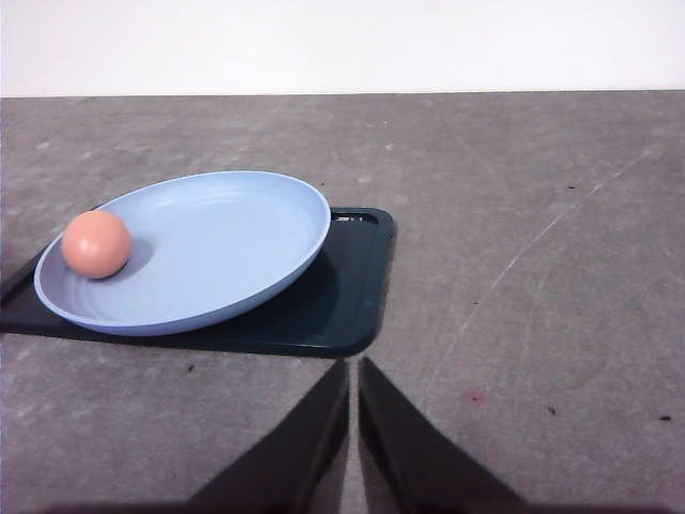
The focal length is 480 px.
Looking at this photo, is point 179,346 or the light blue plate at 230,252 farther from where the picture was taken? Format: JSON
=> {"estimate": "light blue plate at 230,252"}
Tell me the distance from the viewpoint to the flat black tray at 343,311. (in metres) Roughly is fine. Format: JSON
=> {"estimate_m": 0.30}
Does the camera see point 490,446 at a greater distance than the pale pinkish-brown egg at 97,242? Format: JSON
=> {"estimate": false}
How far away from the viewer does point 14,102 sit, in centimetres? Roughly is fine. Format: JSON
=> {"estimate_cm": 76}
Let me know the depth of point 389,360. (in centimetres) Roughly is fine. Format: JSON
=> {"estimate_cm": 28}
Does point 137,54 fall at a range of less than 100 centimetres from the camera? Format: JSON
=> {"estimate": true}
